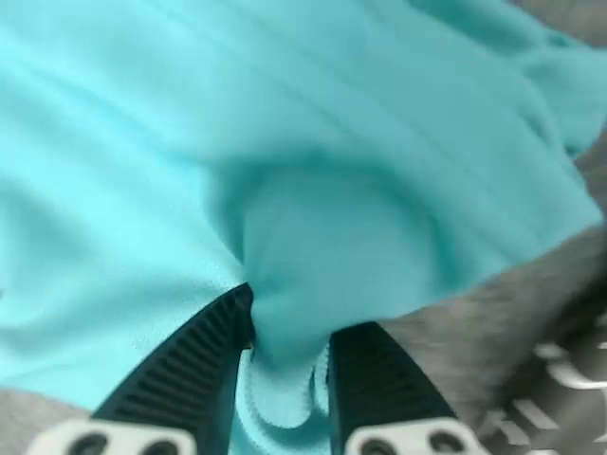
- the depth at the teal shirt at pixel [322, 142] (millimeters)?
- Roughly 122 millimeters.
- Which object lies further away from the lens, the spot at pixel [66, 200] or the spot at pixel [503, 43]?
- The spot at pixel [66, 200].
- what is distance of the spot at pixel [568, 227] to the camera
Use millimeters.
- Roughly 133 millimeters.
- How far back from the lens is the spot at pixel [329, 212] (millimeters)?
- Roughly 131 millimeters.
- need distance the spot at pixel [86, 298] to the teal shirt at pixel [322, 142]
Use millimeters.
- Roughly 102 millimeters.
